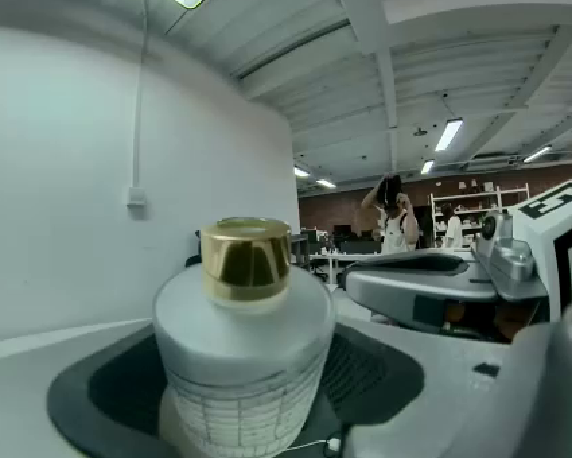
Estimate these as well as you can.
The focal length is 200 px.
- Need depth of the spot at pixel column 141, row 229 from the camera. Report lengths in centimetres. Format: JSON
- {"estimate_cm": 92}
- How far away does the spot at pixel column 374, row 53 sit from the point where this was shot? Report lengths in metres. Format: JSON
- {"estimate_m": 1.67}
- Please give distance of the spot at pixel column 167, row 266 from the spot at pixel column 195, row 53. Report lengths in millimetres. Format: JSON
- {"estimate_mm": 1786}
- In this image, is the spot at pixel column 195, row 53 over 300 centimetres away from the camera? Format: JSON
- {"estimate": false}
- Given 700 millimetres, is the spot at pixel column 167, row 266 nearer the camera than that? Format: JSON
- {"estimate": false}
